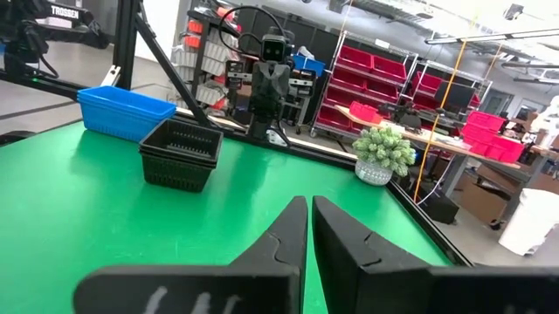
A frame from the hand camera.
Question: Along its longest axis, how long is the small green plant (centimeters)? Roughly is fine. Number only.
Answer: 13

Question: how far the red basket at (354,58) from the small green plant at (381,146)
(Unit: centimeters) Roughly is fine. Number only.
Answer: 355

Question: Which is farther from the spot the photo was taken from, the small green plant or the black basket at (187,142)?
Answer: small green plant

